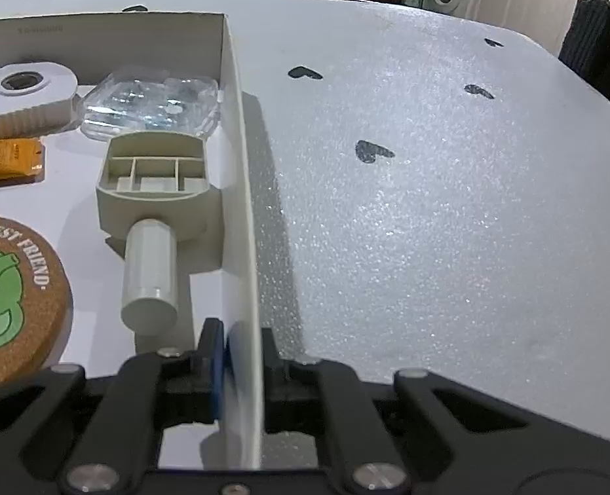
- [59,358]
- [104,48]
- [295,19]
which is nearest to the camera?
[59,358]

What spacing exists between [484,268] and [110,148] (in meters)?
0.19

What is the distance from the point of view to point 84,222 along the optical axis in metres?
0.21

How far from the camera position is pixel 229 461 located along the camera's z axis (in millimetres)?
135

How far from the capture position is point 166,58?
312 mm

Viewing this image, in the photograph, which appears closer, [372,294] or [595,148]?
[372,294]

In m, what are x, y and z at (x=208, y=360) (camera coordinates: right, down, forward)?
(-0.020, 0.024, 0.100)

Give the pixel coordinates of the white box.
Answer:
(238, 183)

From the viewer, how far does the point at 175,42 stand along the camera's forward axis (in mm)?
307

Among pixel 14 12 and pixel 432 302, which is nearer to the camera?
pixel 432 302

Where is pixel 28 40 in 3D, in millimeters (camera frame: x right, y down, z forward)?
(-195, -148, 285)

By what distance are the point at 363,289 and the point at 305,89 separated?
19.5cm

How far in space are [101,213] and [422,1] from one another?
3.29 m

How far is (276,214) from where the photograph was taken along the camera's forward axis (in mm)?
237

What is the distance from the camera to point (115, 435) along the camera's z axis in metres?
0.06

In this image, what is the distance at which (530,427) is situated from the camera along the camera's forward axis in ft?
0.22

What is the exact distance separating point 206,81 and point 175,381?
274 mm

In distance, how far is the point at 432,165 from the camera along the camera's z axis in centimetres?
29.4

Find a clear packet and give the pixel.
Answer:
[151,102]
